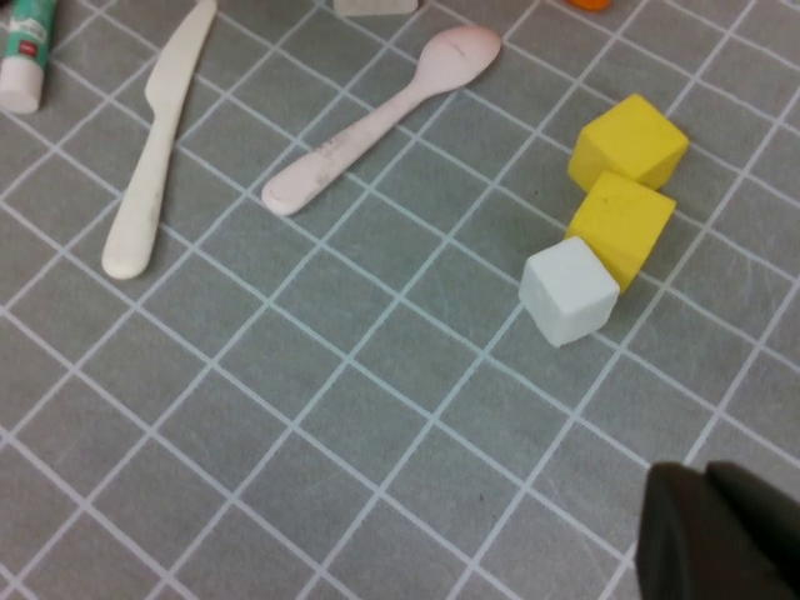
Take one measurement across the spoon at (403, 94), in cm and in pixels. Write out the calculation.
Physical span ~ 15.9 cm
Opposite edges: (263, 200), (490, 30)
Span in the image = sqrt((490 - 263)**2 + (200 - 30)**2) = 284 px
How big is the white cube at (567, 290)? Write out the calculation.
Physical span ~ 4.1 cm
Opposite edges: (531, 314), (604, 267)
Span in the image = sqrt((604 - 531)**2 + (314 - 267)**2) = 87 px
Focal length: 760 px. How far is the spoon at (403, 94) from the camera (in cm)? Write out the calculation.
Depth = focal length * physical span / span in the image = 760 * 15.9 / 284 = 42.5 cm
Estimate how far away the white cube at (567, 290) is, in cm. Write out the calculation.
Depth = focal length * physical span / span in the image = 760 * 4.1 / 87 = 35.8 cm
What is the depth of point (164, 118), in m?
0.403
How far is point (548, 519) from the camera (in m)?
0.329
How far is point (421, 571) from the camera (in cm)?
32.0
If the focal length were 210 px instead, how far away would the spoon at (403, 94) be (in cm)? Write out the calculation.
Depth = focal length * physical span / span in the image = 210 * 15.9 / 284 = 11.8 cm
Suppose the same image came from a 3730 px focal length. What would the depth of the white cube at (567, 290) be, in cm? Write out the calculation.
Depth = focal length * physical span / span in the image = 3730 * 4.1 / 87 = 175.8 cm
